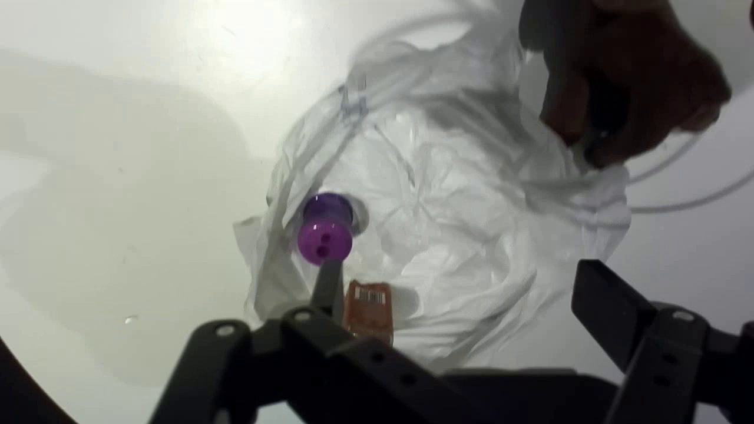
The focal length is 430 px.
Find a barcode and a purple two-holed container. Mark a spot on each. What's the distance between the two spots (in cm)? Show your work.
Barcode: at (370, 296), depth ≈ 40.8 cm
Purple two-holed container: at (326, 239), depth ≈ 35.4 cm
Offset across the image ≈ 6.7 cm
Depth offset = 40.8 - 35.4 = 5.4 cm
Straight-line distance = sqrt(offset across the image^2 + depth offset^2) = sqrt(6.7^2 + 5.4^2) = 8.6 cm
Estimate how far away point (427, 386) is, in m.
0.083
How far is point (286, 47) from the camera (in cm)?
34.4
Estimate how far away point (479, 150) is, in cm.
36.4
